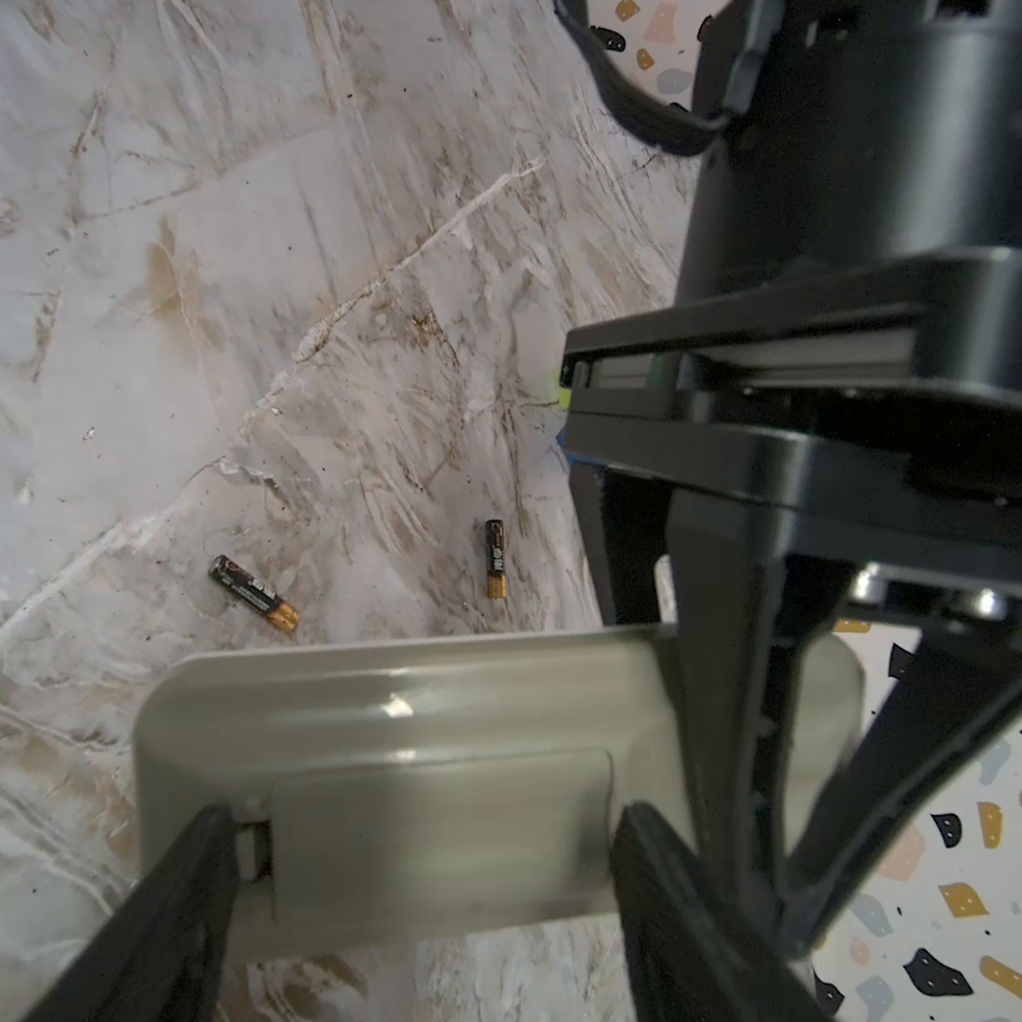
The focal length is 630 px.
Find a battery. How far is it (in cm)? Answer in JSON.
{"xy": [223, 570], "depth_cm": 26.1}
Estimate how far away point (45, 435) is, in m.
0.232
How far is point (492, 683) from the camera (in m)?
0.101
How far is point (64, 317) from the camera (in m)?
0.244
